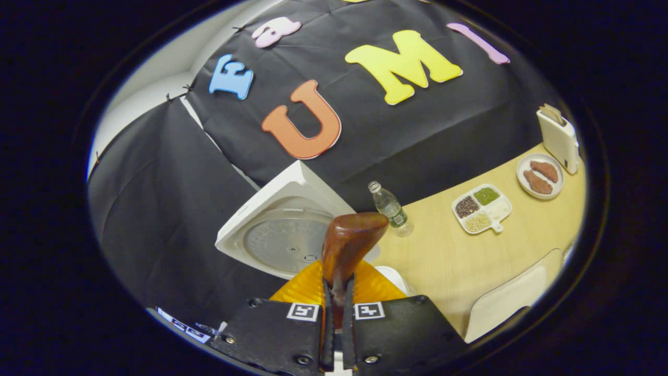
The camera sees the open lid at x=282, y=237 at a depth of 20.8 centimetres.
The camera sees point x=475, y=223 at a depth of 33.3 centimetres.
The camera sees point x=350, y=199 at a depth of 73.4 centimetres.
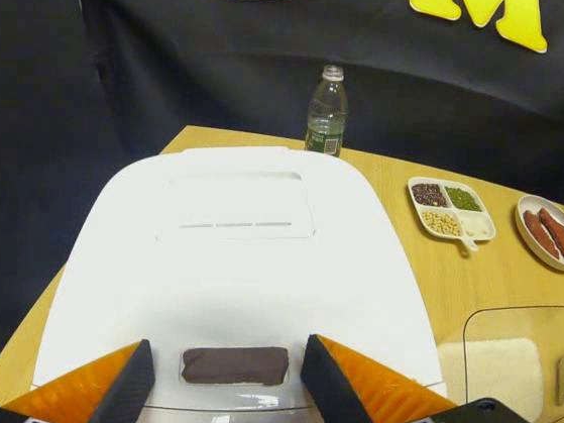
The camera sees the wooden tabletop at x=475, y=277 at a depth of 39.2 centimetres.
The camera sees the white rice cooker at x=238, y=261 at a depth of 19.7 centimetres.
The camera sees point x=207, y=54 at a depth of 58.7 centimetres.
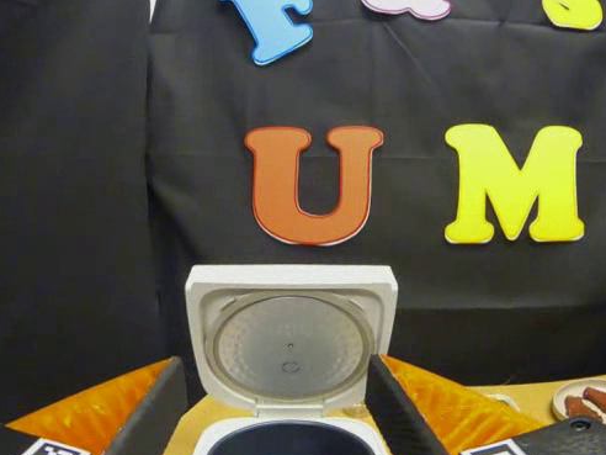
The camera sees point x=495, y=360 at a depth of 79.2 centimetres.
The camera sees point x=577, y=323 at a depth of 72.8 centimetres.
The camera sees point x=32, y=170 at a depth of 63.0 centimetres.
